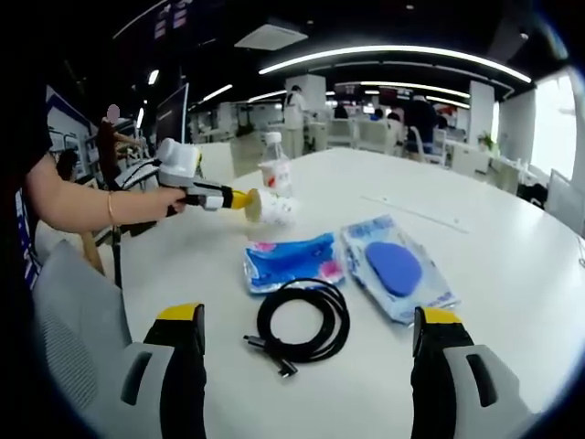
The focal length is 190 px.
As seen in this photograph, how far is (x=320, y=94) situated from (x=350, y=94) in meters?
2.593

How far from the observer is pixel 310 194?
0.514 metres

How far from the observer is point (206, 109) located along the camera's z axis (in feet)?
13.881

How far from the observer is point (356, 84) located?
8.916 ft

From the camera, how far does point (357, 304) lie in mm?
223

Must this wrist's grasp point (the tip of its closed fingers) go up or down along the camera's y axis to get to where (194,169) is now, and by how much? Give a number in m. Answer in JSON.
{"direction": "up", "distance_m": 0.139}

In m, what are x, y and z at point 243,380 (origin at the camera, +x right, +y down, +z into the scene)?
(-0.063, 0.162, 0.142)

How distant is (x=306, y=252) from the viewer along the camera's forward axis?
269 millimetres

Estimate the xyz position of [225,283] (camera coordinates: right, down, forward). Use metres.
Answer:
(-0.118, 0.090, 0.261)

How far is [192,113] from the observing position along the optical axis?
407.5cm

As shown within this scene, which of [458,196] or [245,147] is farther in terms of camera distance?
[245,147]

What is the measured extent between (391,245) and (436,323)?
0.771 feet

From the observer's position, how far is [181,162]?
243 millimetres

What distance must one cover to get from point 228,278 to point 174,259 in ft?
0.465

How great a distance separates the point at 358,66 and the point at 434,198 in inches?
226.94

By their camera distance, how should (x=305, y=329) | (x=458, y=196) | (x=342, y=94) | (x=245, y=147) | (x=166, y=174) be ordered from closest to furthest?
1. (x=305, y=329)
2. (x=166, y=174)
3. (x=458, y=196)
4. (x=342, y=94)
5. (x=245, y=147)

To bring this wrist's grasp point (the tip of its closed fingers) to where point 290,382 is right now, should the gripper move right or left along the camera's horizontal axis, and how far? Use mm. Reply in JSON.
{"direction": "left", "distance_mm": 26}

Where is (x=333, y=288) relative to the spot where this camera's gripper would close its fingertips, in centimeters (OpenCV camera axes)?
(2.3, 2.4, 9.4)

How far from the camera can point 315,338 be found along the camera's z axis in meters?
0.177

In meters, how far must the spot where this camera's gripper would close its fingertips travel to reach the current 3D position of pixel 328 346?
0.080

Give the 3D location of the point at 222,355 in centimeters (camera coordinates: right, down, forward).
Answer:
(-9.2, 14.9, 16.5)

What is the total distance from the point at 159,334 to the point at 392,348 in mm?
213

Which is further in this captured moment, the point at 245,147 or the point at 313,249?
the point at 245,147

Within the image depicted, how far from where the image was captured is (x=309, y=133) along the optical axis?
11.331 ft

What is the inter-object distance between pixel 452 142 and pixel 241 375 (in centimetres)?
335.7

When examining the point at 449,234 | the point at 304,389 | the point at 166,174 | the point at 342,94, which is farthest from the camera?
the point at 342,94
